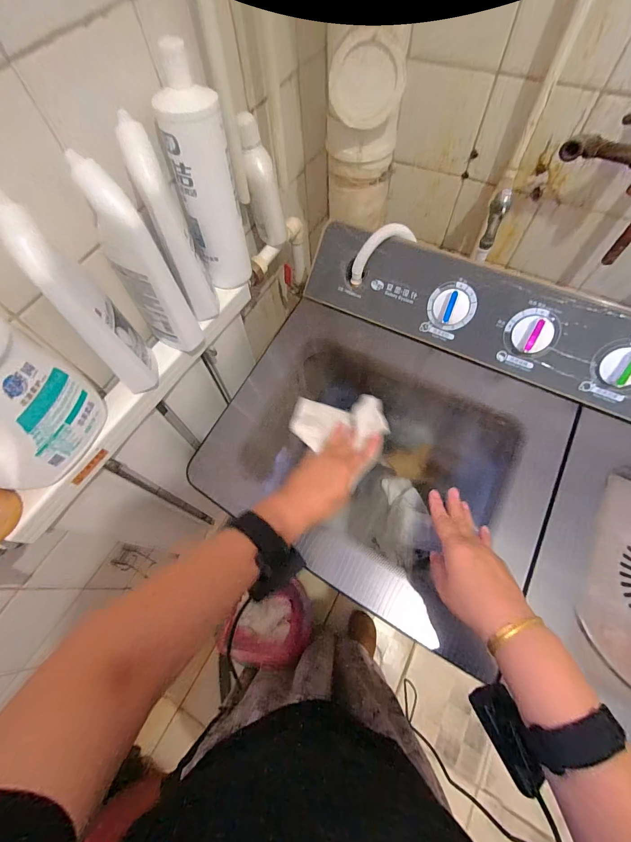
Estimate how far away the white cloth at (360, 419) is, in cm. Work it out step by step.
Endpoints: (289, 428), (388, 424)
Actual span ~ 14.9 cm
Span in the image = sqrt((388 - 289)**2 + (428 - 424)**2) = 99 px
Focal length ~ 340 px
Depth = focal length * actual span / span in the image = 340 * 14.9 / 99 = 51.2 cm
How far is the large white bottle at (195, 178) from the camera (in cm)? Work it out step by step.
Endpoints: (171, 35), (222, 288)
Actual span ~ 34.6 cm
Span in the image = sqrt((222 - 171)**2 + (288 - 35)**2) = 258 px
Depth = focal length * actual span / span in the image = 340 * 34.6 / 258 = 45.6 cm
